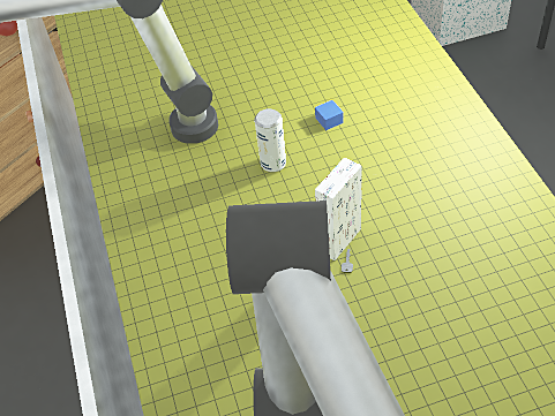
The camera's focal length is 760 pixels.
Operator: Taking the box at (342, 204) as the reference, how far behind it is the block at (329, 114) in depth?
Robot: 0.30 m.
Operator: Range to the can at (270, 140)?
Robot: 1.49 m.
Operator: Work out how far pixel (241, 357) is from the camera's viewpoint.
Robot: 1.30 m.
